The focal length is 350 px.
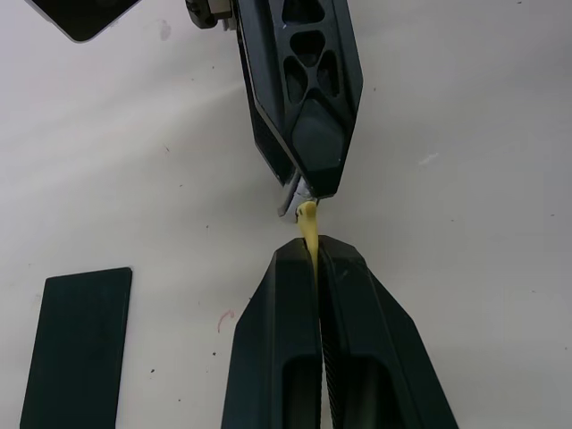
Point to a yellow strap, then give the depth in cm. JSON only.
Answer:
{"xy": [308, 230], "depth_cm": 9.2}

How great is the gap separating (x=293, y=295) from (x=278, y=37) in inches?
2.30

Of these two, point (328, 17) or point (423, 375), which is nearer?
point (423, 375)

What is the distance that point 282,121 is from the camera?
0.082m

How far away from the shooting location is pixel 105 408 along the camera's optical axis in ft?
0.536

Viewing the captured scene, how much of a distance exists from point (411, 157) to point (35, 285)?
227 millimetres

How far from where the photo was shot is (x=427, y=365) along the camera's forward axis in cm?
6.0

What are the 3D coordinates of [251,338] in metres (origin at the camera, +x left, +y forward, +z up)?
(0.005, 0.063, -0.023)

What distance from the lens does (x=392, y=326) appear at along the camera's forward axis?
0.065 metres

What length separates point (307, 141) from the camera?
8.3 cm

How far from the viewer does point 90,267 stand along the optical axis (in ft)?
0.663

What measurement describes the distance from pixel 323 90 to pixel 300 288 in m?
0.047

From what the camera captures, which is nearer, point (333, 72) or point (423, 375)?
point (423, 375)

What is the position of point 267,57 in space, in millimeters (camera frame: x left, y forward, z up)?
(3, 84, 37)

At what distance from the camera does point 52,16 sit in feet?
0.362

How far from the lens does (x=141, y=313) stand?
7.01 inches

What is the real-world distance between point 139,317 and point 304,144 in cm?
14.1

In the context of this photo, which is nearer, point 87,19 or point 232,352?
point 232,352
